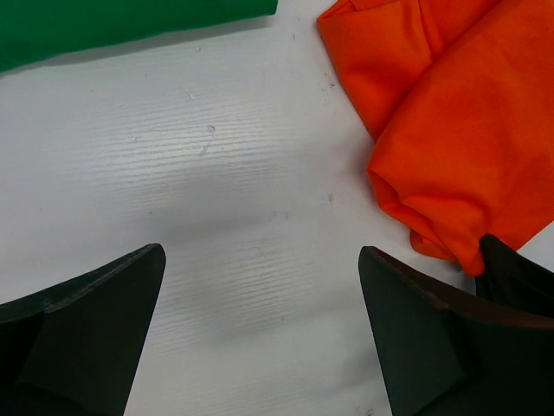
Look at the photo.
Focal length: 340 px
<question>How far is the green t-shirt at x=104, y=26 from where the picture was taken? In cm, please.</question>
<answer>19.9 cm</answer>
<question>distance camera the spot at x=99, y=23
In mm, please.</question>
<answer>197 mm</answer>
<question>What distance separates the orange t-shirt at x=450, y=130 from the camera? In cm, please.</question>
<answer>23.7 cm</answer>
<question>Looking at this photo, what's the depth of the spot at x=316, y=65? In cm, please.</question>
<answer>25.1 cm</answer>
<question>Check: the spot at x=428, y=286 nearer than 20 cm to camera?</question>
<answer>yes</answer>
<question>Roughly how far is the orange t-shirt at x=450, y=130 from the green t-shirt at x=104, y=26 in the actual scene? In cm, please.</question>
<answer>23.5 cm</answer>
